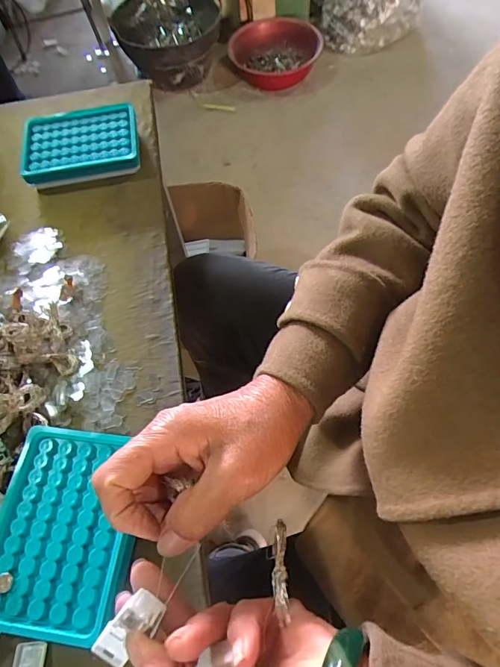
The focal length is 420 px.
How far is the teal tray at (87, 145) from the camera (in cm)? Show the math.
Edges: (21, 156), (139, 136)
Actual size ~ 14.2 cm
Size in pixels = sqrt((139 - 21)**2 + (156 - 136)**2) = 120 px
Depth = focal length * actual size / size in pixels = 420 * 14.2 / 120 = 49.7 cm
